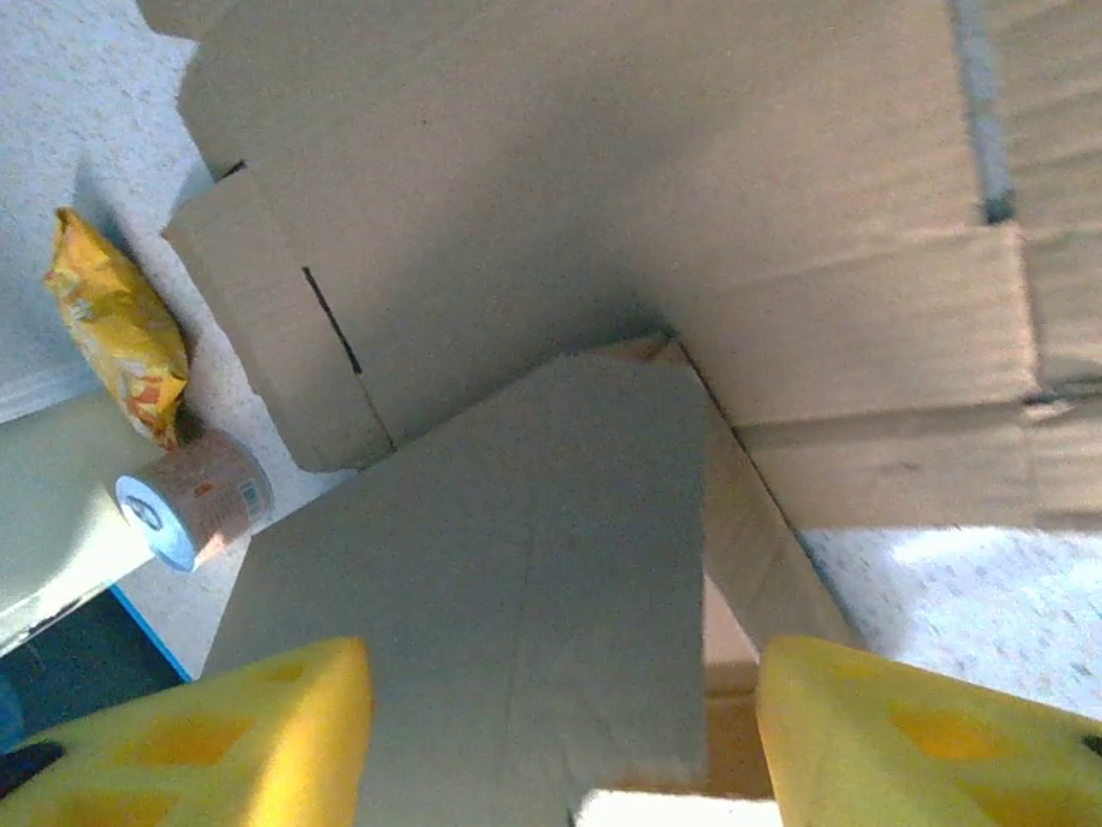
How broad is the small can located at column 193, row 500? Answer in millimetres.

about 90 millimetres

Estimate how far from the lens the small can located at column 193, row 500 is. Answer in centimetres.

about 41.4 centimetres

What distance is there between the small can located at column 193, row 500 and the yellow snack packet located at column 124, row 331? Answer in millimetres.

about 108 millimetres

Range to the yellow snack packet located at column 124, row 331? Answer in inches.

about 15.4 inches

